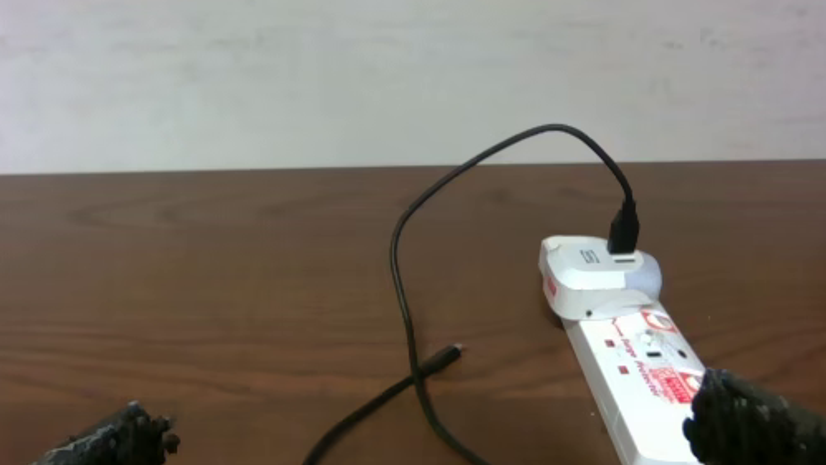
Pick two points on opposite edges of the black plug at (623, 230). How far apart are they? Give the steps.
Real size ≈ 3.2 cm
Opposite edges: (623, 204), (623, 254)
Size in the image = 254 - 204 = 50 px
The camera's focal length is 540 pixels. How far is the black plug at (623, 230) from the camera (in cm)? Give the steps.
Depth = focal length · real size / size in the image = 540 · 3.2 / 50 = 34.6 cm
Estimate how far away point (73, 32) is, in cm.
54.3
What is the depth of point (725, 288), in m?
0.404
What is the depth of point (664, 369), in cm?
29.7
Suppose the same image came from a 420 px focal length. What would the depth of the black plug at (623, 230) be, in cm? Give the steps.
Depth = focal length · real size / size in the image = 420 · 3.2 / 50 = 26.9 cm
